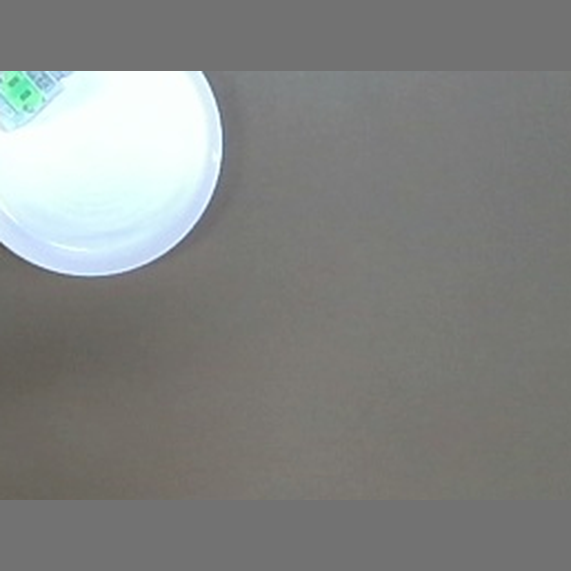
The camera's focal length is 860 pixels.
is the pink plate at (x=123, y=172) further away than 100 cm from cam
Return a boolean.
false

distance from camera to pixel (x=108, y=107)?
Approximately 58.6 cm.

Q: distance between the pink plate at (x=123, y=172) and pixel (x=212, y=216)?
7.1 cm

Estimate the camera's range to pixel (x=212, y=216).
Around 61.8 cm.

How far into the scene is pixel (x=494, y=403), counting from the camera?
About 68.2 cm from the camera.

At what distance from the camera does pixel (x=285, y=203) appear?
Pixel (x=285, y=203) sits about 62.4 cm away.

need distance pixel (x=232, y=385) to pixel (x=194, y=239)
Straight line: 11.4 cm.

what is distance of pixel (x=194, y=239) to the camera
It's about 62.0 cm away.

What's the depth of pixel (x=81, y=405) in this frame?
Approximately 63.5 cm.

